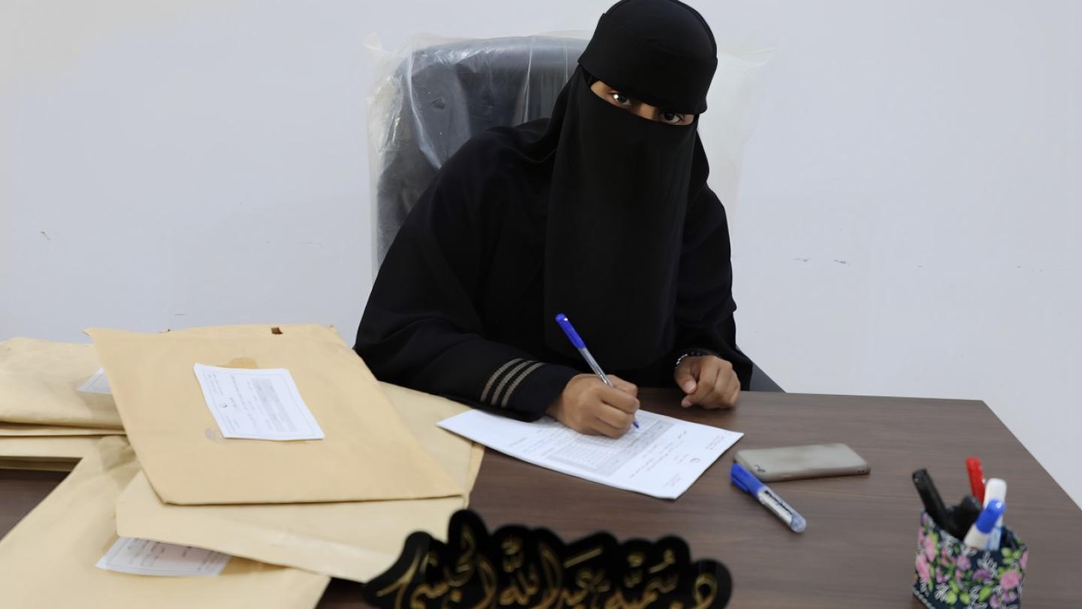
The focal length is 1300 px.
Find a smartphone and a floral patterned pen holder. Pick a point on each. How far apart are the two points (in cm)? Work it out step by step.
Smartphone: at (802, 462), depth ≈ 136.6 cm
Floral patterned pen holder: at (968, 571), depth ≈ 107.9 cm
Difference in the image plane ≈ 9.8 cm
Depth difference = 136.6 - 107.9 = 28.7 cm
Distance = √(difference in the image plane² + depth difference²) = √(9.8² + 28.7²) = 30.3 cm
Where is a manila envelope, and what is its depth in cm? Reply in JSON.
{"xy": [262, 466], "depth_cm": 125.0}
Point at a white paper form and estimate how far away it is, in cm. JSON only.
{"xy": [604, 456], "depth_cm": 139.4}
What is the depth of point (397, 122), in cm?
201.7
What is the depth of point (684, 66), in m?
1.68
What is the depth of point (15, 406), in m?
1.30
